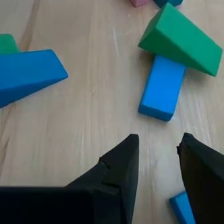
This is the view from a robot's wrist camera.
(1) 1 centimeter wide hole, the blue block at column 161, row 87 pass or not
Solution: no
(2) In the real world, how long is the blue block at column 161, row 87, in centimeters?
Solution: 4.6 centimeters
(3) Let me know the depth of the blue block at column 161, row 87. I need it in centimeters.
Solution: 15.8 centimeters
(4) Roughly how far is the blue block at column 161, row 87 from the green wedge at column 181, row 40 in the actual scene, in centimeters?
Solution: 3.7 centimeters
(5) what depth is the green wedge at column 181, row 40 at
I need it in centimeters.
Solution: 15.7 centimeters
